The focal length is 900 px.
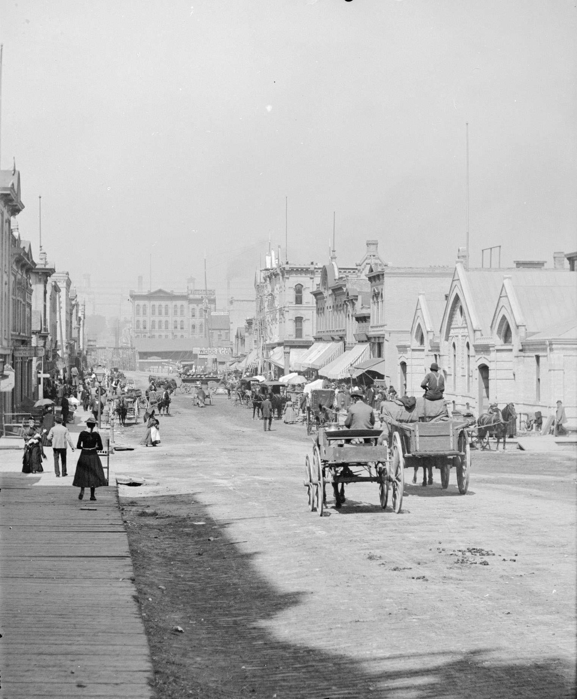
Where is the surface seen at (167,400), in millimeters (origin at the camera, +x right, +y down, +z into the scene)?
(-6707, 2840, 50062)

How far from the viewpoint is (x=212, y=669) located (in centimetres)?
810

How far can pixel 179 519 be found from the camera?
1650cm

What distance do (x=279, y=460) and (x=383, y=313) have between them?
112 feet

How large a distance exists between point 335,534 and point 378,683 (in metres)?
6.58

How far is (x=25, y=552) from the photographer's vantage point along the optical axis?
1173 centimetres

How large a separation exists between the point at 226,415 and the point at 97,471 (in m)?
35.2

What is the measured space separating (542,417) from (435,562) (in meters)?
26.2

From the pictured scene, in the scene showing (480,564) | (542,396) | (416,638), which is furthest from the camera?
(542,396)

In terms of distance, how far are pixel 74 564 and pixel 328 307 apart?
66106 millimetres

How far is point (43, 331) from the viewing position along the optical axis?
210 feet

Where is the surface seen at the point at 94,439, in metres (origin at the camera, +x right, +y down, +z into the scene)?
(-3.41, 1.57, 15.89)

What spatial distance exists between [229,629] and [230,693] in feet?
6.55

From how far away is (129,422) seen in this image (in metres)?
44.6

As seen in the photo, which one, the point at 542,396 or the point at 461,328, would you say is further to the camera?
the point at 461,328

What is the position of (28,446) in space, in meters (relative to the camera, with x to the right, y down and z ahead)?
(-6.14, 2.29, 21.41)

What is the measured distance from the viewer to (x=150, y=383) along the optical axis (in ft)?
224

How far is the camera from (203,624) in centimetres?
971

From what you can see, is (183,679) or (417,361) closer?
(183,679)

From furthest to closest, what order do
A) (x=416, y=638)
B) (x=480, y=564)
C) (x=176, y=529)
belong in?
1. (x=176, y=529)
2. (x=480, y=564)
3. (x=416, y=638)

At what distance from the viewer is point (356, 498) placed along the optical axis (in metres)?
18.0

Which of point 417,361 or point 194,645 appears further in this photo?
point 417,361

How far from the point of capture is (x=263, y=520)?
51.4ft
